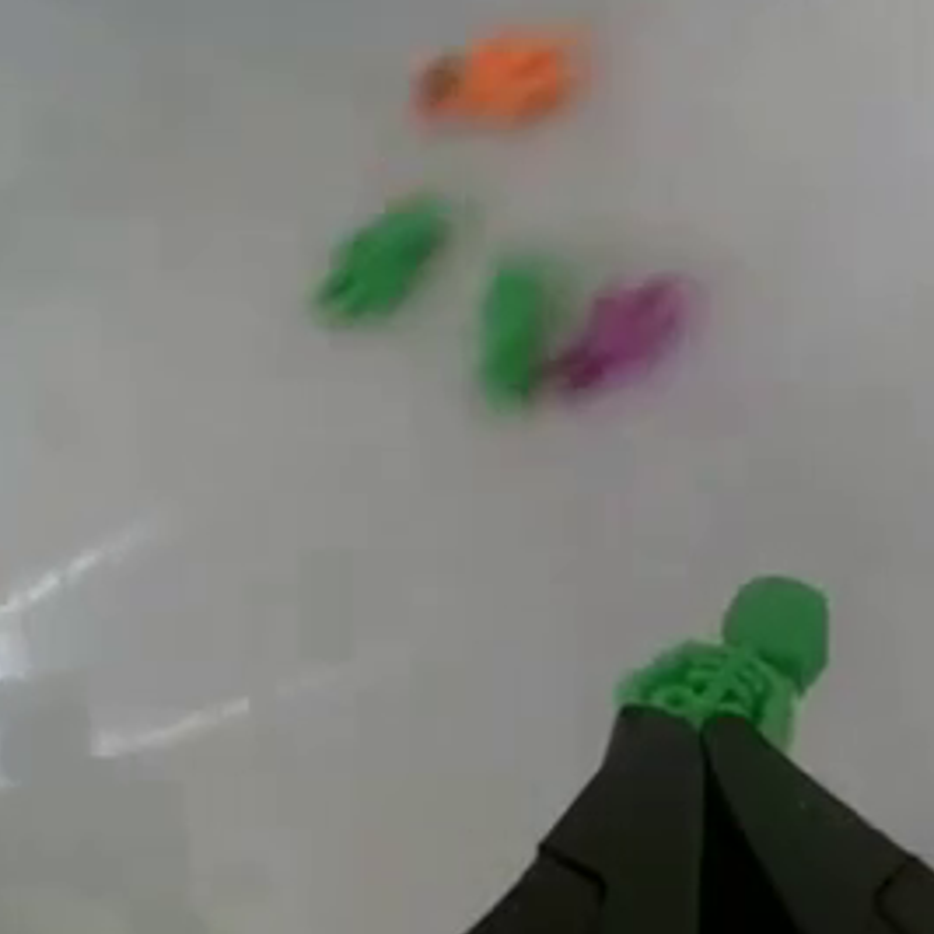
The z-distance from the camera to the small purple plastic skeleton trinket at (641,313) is 24 centimeters.
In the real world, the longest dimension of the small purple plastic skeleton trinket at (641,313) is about 3 centimeters.
